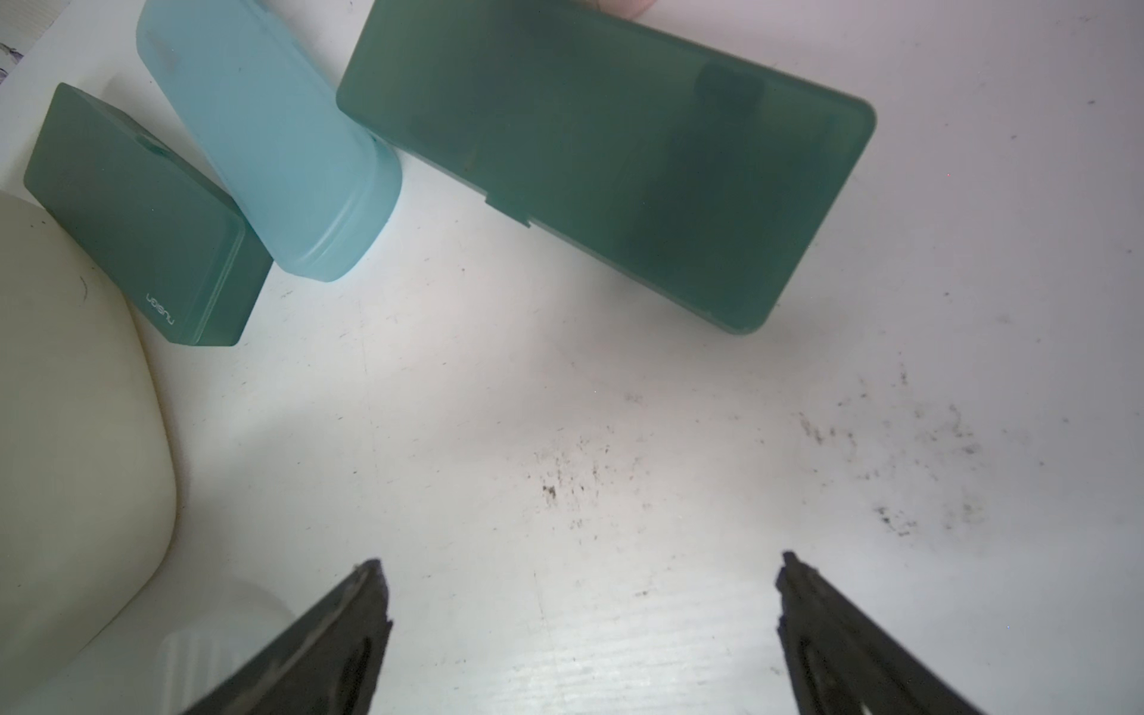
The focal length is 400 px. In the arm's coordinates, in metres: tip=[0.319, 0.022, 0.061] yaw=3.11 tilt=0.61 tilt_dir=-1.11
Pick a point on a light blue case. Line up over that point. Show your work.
Light blue case: at (267, 143)
Going straight down, the gripper lands at: (622, 512)
Gap right in the image ≈ -0.174 m
Gap up in the image ≈ 0.153 m
Image right, in the arm's axes = (cos(yaw), sin(yaw)) = (cos(3.11), sin(3.11)) = (-1.000, 0.032)
Image up, in the arm's axes = (-sin(yaw), cos(yaw)) = (-0.032, -1.000)
Move = gap right × image right + gap up × image up = -0.174 × (-1.000, 0.032) + 0.153 × (-0.032, -1.000) = (0.169, -0.159) m
Target = tip + move = (0.319, 0.022) + (0.169, -0.159) = (0.488, -0.137) m
Distance to move = √(0.169² + (-0.159)²) = 0.232 m
Lined up before moving (within 0.02 m)? 0.232 ≥ 0.02, so no
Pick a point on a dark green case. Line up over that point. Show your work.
Dark green case: at (607, 162)
Going straight down, the gripper lands at: (622, 512)
Gap right in the image ≈ -0.001 m
Gap up in the image ≈ 0.114 m
Image right, in the arm's axes = (cos(yaw), sin(yaw)) = (cos(3.11), sin(3.11)) = (-1.000, 0.032)
Image up, in the arm's axes = (-sin(yaw), cos(yaw)) = (-0.032, -1.000)
Move = gap right × image right + gap up × image up = -0.001 × (-1.000, 0.032) + 0.114 × (-0.032, -1.000) = (-0.003, -0.114) m
Target = tip + move = (0.319, 0.022) + (-0.003, -0.114) = (0.316, -0.092) m
Distance to move = √((-0.003)² + (-0.114)²) = 0.114 m
Lined up before moving (within 0.02 m)? 0.114 ≥ 0.02, so no
